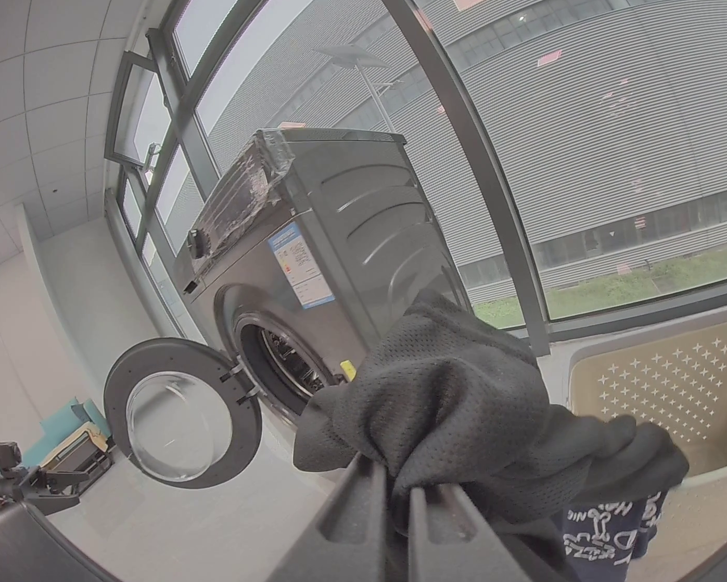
the point at (171, 464) distance from viewpoint: 590 millimeters
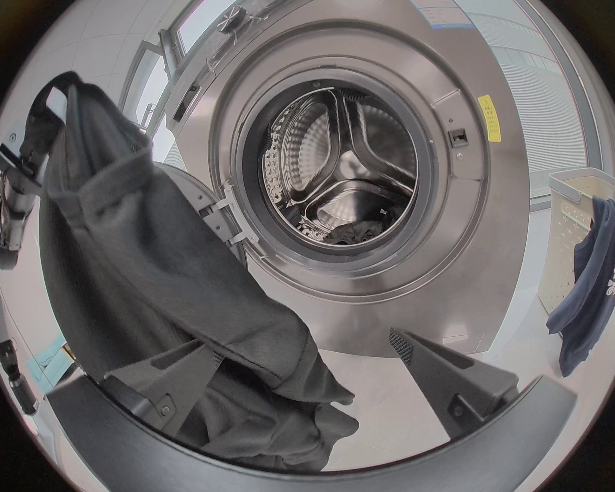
the point at (286, 223) distance from viewpoint: 376 millimeters
